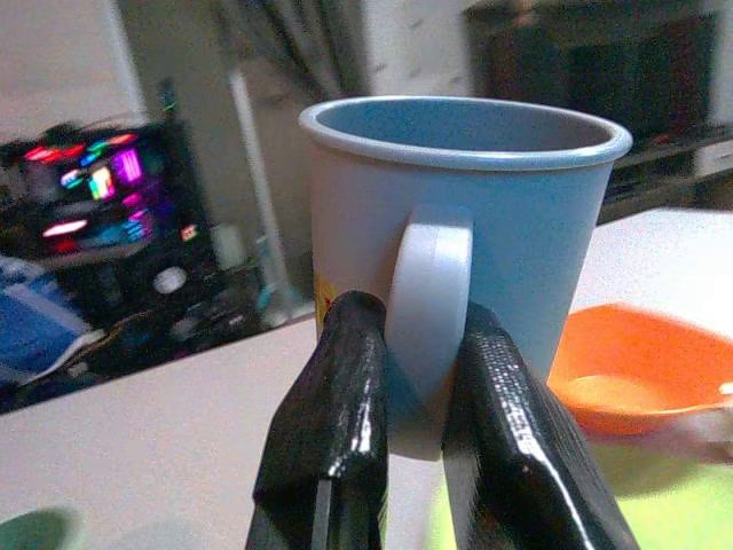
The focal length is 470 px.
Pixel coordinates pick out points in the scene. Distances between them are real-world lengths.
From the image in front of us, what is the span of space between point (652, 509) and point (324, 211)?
304 mm

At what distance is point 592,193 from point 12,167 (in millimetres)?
1231

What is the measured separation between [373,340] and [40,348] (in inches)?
31.25

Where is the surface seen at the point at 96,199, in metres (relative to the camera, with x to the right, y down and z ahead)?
(-0.632, -0.176, 1.071)

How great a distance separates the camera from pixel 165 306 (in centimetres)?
92.0

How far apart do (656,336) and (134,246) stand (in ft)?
2.980

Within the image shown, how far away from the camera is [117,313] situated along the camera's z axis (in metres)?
0.911

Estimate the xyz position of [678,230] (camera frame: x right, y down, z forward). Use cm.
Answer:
(56.4, -8.2, 83.9)

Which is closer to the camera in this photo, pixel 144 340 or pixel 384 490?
pixel 384 490

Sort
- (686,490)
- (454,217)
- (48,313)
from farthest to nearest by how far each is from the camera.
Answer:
(48,313) > (686,490) > (454,217)

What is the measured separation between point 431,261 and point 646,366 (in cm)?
41.9

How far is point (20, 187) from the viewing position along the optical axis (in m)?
1.008

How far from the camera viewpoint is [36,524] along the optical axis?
0.890 ft

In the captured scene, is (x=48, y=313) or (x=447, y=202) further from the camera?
(x=48, y=313)

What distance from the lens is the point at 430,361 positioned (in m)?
0.075

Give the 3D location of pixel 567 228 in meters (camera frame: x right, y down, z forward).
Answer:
(0.043, -0.010, 0.101)

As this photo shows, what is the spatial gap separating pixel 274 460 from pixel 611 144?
0.090 meters

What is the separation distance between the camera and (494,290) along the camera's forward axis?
4.00 inches

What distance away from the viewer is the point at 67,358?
711mm

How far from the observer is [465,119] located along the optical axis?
0.508 ft

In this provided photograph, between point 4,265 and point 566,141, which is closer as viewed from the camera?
point 566,141

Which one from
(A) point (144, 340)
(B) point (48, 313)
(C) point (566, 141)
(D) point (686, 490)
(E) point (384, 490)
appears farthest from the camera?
(A) point (144, 340)

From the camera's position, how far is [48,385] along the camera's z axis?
0.689 meters
